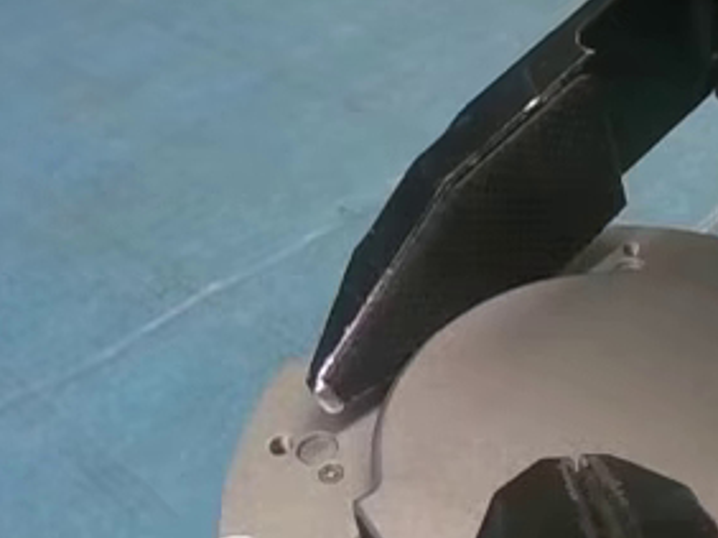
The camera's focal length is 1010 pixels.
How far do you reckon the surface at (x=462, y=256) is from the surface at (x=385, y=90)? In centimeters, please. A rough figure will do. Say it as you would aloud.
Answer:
sixteen centimetres
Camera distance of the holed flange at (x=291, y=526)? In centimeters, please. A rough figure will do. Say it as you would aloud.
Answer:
twelve centimetres
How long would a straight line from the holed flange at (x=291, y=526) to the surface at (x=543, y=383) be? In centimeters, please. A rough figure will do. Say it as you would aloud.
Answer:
three centimetres
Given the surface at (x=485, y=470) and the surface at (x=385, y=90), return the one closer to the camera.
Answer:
the surface at (x=485, y=470)
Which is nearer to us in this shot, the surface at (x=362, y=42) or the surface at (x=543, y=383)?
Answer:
the surface at (x=543, y=383)
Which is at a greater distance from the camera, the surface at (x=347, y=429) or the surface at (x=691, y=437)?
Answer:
the surface at (x=347, y=429)
